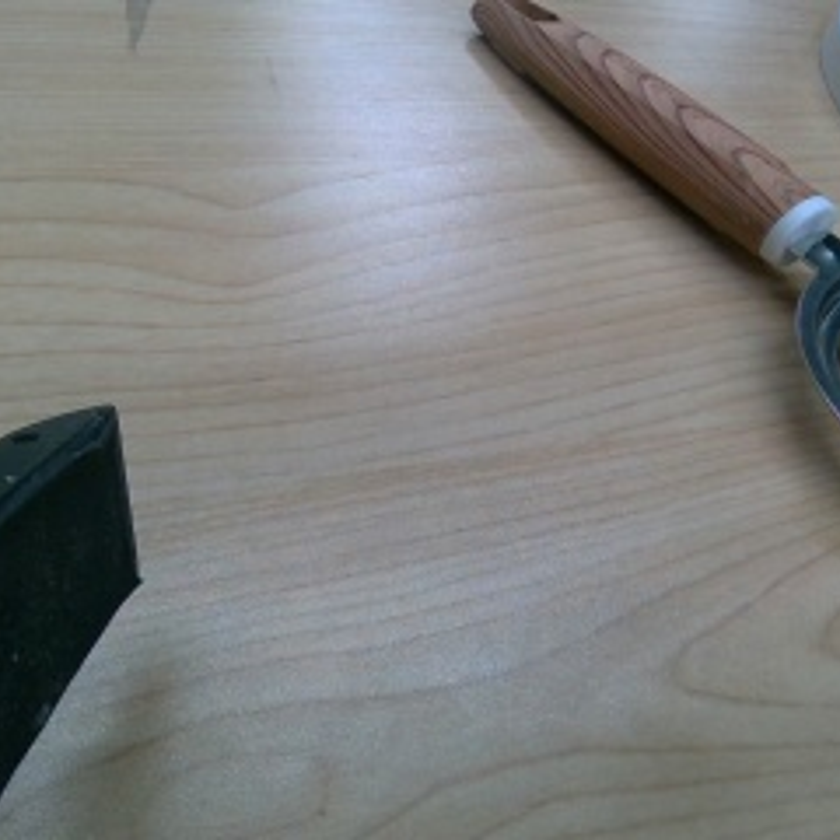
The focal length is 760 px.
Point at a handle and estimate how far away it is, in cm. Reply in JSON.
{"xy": [691, 152], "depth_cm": 17.6}
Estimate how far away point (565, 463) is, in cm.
13.7
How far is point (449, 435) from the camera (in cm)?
13.8
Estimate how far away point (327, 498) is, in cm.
12.6
